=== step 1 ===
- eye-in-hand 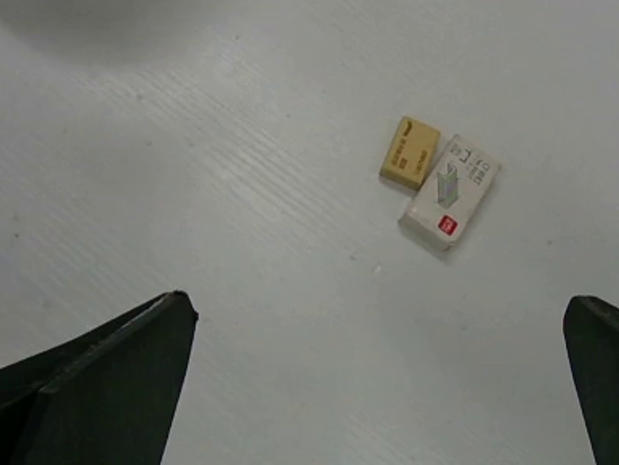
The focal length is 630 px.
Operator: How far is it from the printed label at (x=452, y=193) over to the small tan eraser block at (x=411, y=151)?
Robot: 0.030 meters.
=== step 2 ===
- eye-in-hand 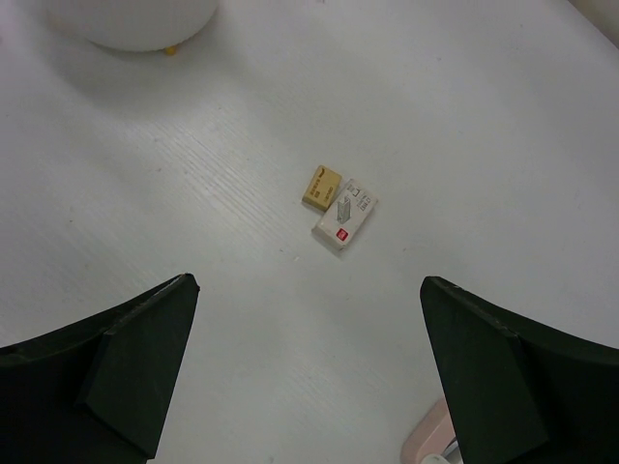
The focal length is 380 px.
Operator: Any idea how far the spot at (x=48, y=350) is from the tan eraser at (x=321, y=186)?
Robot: 0.256 meters.
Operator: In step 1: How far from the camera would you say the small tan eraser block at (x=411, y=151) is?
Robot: 0.321 meters.
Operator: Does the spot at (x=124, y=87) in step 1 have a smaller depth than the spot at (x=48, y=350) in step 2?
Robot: Nope.
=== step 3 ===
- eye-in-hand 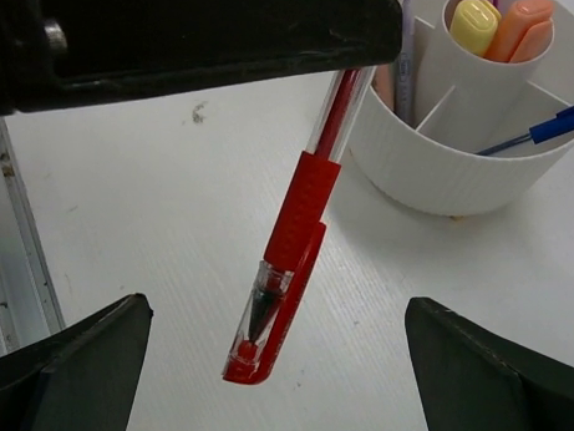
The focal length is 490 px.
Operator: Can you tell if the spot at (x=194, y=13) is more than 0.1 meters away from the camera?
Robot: Nope.
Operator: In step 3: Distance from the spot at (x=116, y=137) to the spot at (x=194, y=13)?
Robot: 0.311 meters.
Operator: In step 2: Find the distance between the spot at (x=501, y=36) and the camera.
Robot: 0.423 meters.
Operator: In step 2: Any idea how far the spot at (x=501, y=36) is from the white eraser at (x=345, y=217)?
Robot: 0.302 meters.
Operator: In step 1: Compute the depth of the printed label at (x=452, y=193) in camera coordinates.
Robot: 0.315 meters.
